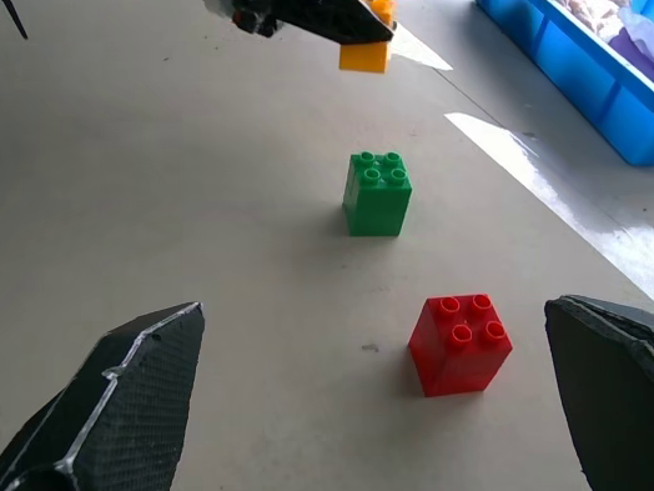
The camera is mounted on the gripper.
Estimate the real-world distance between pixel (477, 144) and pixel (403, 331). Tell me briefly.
Around 7.6 inches.

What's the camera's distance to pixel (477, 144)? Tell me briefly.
That's 14.8 inches.

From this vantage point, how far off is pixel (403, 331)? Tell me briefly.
Close to 9.6 inches.

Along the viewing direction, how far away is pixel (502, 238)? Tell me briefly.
It's 11.8 inches away.

